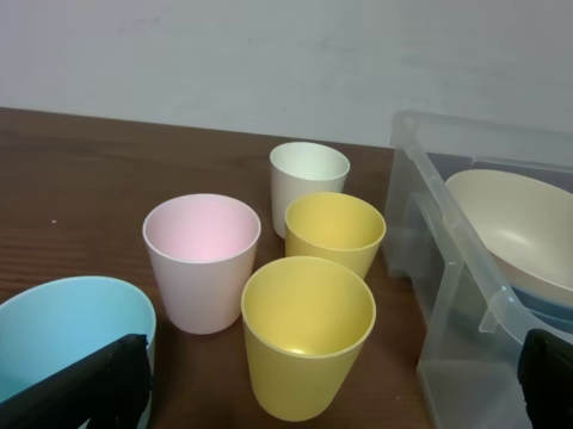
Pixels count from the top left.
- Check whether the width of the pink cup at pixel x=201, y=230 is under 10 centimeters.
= Yep.
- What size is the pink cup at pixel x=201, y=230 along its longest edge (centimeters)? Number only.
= 9.9
